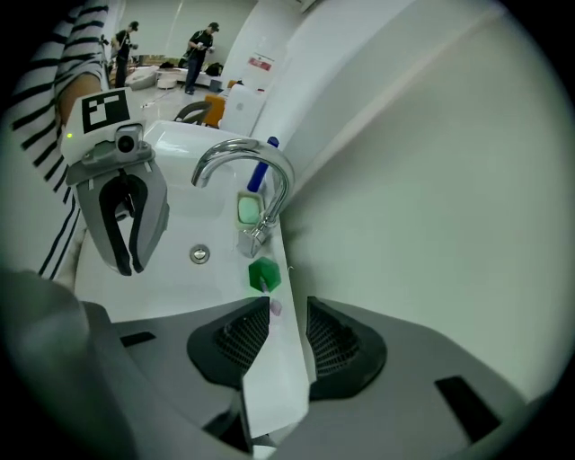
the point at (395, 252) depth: 0.230 m
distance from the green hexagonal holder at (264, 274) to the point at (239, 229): 0.157 m
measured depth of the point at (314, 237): 0.446 m
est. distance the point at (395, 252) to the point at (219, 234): 0.503 m
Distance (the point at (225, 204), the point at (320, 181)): 0.343 m
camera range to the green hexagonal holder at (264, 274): 0.247 m
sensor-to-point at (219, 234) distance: 0.442 m
